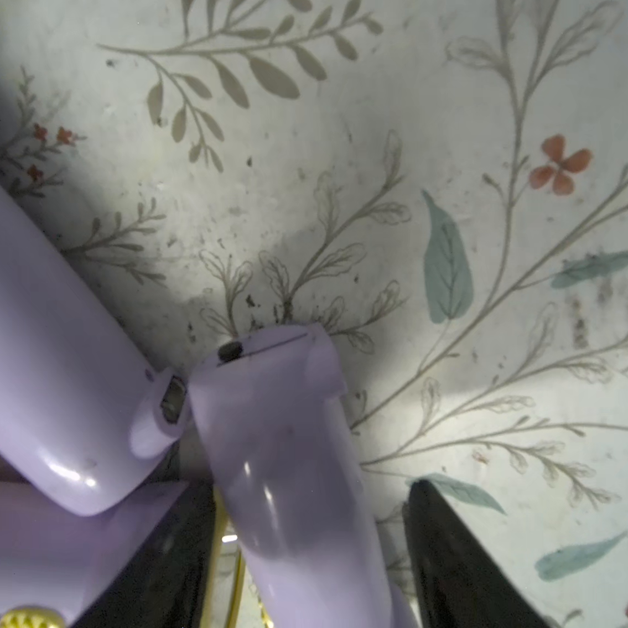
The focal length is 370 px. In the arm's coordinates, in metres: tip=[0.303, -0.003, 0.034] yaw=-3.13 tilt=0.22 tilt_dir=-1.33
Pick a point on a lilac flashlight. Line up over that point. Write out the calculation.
Lilac flashlight: at (289, 453)
Spot straight below the gripper: (317, 502)
Gap right in the image: about -0.007 m
Gap up in the image: about 0.017 m
Image right, in the arm's axes = (cos(yaw), sin(yaw)) = (cos(-3.13), sin(-3.13)) = (-1.000, -0.012)
Image up, in the arm's axes = (-sin(yaw), cos(yaw)) = (0.012, -1.000)
Move = gap right * image right + gap up * image up = -0.007 * (-1.000, -0.012) + 0.017 * (0.012, -1.000) = (0.007, -0.017) m
Target = tip + move = (0.303, -0.003) + (0.007, -0.017) = (0.310, -0.020) m
Distance to move = sqrt(0.007^2 + (-0.017)^2) = 0.018 m
Lined up already (within 0.02 m)? 0.018 < 0.02, so yes
